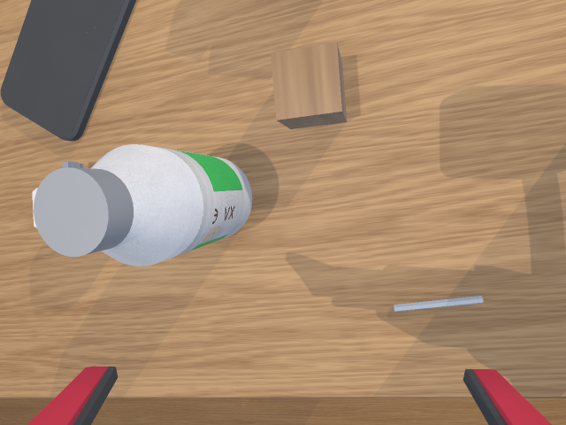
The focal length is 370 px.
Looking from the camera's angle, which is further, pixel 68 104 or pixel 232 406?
pixel 232 406

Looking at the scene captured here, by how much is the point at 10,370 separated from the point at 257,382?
202 mm

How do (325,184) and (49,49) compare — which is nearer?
(325,184)

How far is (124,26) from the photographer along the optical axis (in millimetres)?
235

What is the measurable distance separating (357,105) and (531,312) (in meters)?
0.145

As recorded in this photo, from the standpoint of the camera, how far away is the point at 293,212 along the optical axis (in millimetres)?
221

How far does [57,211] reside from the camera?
0.407 ft

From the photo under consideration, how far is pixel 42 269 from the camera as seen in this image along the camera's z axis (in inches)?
10.61

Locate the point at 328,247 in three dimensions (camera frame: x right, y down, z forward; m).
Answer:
(0.027, 0.021, 0.218)

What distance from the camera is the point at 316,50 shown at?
178mm

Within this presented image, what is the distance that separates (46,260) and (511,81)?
31.7 centimetres

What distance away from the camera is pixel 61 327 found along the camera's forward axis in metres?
0.269

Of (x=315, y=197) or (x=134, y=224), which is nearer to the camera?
(x=134, y=224)

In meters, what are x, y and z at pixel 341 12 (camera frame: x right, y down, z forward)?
(0.033, -0.112, 0.206)

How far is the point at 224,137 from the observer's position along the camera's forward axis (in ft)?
0.748

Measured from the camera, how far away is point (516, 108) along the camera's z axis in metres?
0.189

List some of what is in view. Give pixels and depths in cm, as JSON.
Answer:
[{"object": "phone", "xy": [64, 61], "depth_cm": 24.1}, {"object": "bottle", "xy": [141, 204], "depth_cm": 13.5}, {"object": "block", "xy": [309, 86], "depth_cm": 18.0}]

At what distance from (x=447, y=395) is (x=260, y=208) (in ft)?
0.498
